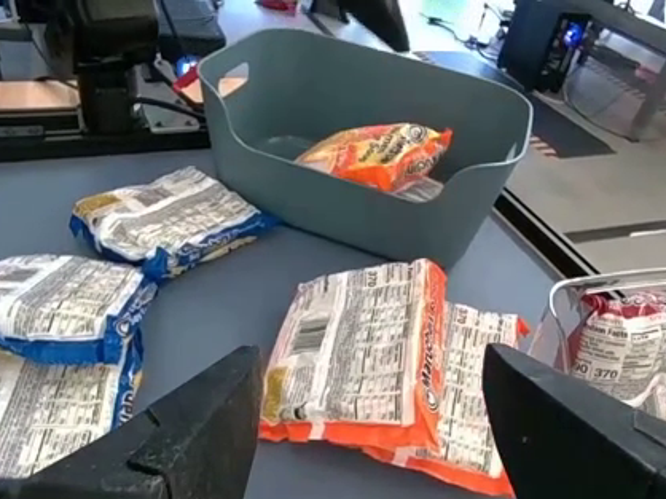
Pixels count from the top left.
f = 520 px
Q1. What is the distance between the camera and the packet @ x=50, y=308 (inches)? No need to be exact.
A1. 11 in

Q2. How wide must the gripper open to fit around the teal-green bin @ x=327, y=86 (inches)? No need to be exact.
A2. 10 in

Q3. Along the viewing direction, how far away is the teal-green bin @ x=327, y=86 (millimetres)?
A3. 550 mm

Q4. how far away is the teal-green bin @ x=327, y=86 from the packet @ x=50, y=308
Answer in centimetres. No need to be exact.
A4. 38 cm

